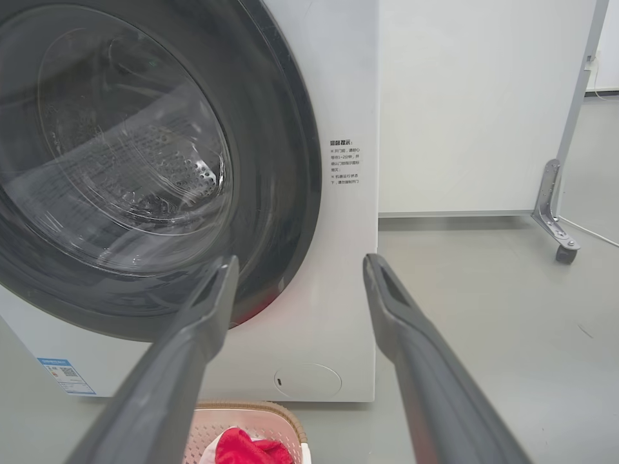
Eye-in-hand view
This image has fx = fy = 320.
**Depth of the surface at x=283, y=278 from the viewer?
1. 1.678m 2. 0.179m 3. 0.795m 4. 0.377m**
4. 0.377m

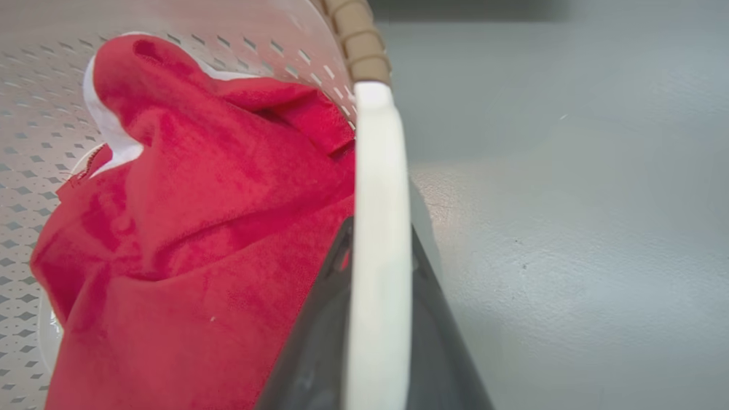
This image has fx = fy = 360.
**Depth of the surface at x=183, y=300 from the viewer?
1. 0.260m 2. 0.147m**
2. 0.147m

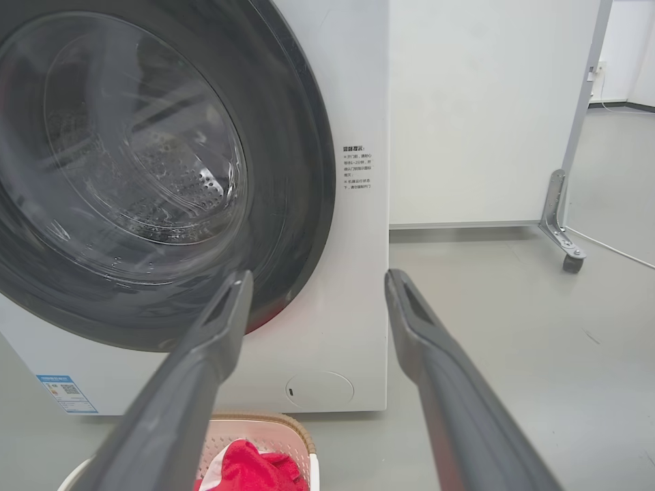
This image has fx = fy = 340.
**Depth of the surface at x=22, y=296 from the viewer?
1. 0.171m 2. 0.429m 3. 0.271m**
2. 0.429m

